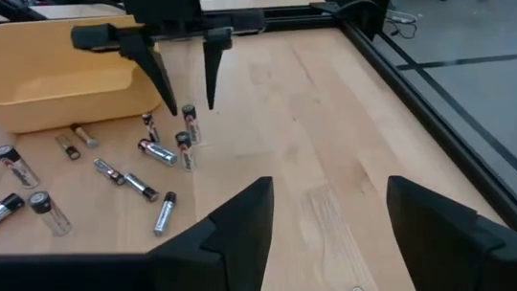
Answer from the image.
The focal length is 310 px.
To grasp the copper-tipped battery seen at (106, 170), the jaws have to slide left.
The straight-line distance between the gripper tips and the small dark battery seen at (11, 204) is 33.5cm.
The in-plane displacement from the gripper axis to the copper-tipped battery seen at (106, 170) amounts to 21.7cm to the left and 9.4cm down.
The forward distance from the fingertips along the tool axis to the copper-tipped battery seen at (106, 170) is 19.6cm.
